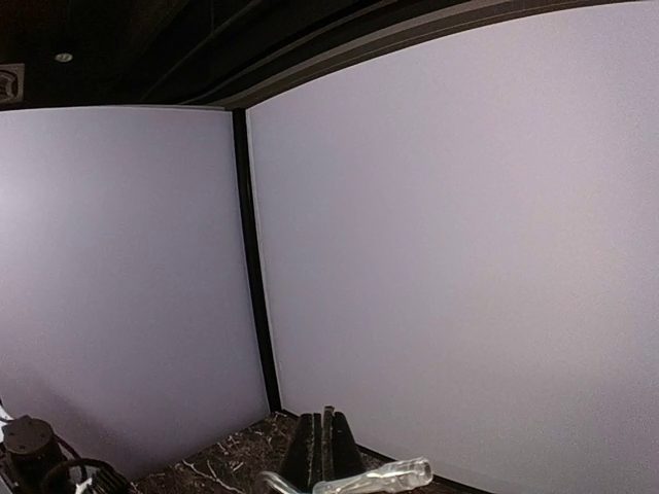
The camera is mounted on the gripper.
is the spot at pixel (168, 316) more distant from the lens than the spot at pixel (50, 95)
(Y/N) N.
Given the spot at pixel (332, 160) and the spot at pixel (465, 190), return the one farther from the camera. Answer in a sentence. I think the spot at pixel (332, 160).
distance from the spot at pixel (435, 252) to the spot at pixel (332, 160)? Use inches. Roughly is fine. Tell me briefly. Around 12 in, point to point.
How distant is the spot at pixel (465, 190) from the spot at pixel (168, 316)? Use inches. Roughly is fine. Tell me briefly. Roughly 30 in in a straight line.
I want to know how far the spot at pixel (338, 75) is from the camera. Use inches. Roughly is fine. Tell me briefly. Somewhere near 29 in.
